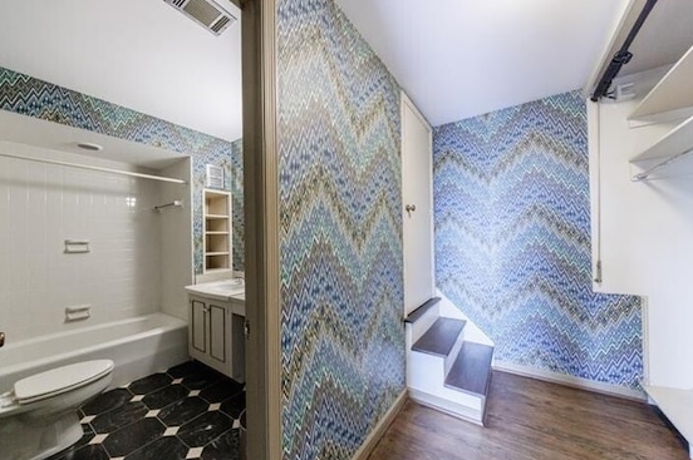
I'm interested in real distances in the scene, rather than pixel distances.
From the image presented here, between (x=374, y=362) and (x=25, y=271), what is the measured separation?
10.2 ft

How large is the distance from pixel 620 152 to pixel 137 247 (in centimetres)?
456

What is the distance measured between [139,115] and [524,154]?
11.5ft

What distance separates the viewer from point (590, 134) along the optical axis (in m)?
2.32

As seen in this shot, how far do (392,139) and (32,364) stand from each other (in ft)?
10.2

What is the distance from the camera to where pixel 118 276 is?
2.85 metres

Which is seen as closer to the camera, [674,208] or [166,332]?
[674,208]

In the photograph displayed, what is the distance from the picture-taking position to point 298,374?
108cm

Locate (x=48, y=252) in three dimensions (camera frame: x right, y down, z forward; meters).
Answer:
(-2.80, 0.21, 2.39)

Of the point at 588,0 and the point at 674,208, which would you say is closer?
the point at 588,0

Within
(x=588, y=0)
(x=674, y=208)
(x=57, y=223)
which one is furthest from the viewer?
(x=57, y=223)

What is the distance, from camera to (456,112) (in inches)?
110

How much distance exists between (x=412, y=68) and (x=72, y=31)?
209 centimetres

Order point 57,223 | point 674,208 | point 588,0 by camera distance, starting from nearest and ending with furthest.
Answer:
point 588,0
point 674,208
point 57,223

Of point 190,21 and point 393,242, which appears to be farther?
point 393,242

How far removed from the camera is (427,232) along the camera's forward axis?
291cm

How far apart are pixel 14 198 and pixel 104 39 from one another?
1.85 meters

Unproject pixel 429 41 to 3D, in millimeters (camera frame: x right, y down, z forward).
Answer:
(495, -1139, 1771)

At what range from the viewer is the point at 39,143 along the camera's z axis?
2.29 m

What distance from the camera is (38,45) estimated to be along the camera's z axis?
5.21ft

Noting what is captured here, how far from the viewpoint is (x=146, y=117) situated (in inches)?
97.9

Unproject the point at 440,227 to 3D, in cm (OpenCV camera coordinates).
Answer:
(98, -2, 305)

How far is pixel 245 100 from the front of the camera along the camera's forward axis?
40.9 inches
